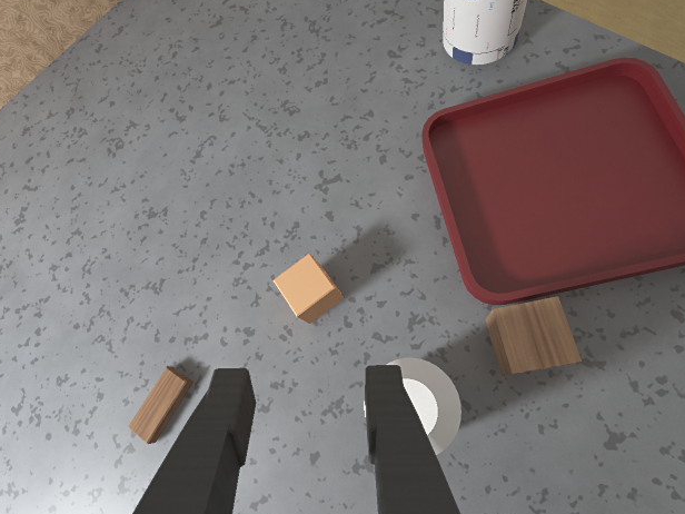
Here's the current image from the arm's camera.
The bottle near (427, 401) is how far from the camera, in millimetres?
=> 208 mm
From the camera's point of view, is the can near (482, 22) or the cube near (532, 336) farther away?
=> The can
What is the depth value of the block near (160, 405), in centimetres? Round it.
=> 35 cm
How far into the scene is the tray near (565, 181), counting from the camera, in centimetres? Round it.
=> 35 cm
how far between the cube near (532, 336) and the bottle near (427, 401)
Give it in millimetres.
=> 114 mm
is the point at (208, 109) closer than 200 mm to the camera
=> No
